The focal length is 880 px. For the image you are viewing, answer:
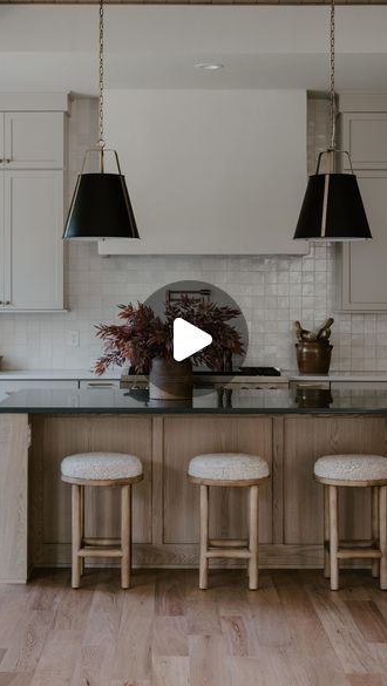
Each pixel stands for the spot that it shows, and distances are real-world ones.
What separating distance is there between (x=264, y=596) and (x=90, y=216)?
1822mm

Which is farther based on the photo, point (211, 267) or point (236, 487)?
point (211, 267)

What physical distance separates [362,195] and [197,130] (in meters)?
1.20

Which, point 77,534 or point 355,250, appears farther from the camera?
point 355,250

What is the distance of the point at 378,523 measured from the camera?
13.4 ft

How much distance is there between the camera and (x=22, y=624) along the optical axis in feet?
11.4

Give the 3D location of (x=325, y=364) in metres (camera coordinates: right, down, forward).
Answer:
(0.90, 0.14, 6.01)

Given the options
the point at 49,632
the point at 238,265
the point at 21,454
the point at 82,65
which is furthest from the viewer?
the point at 238,265

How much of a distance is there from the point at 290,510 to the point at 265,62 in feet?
8.82

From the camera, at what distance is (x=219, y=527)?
4.22 m

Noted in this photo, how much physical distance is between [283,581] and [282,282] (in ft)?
8.83

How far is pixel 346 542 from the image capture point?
409cm

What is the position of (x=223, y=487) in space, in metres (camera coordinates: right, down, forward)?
(0.14, 0.68, 4.16)

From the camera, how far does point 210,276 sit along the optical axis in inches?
247

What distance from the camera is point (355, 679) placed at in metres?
2.96

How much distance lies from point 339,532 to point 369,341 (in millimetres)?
2303

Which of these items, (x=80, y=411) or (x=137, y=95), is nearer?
(x=80, y=411)

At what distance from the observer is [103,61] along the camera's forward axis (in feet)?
17.1

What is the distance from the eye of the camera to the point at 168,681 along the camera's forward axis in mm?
2935

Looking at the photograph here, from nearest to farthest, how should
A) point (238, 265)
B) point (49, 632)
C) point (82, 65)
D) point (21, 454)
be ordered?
point (49, 632)
point (21, 454)
point (82, 65)
point (238, 265)

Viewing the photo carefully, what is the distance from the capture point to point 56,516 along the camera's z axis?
424cm

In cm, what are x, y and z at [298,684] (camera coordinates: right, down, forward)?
(35, 113, 292)

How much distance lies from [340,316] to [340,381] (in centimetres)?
67
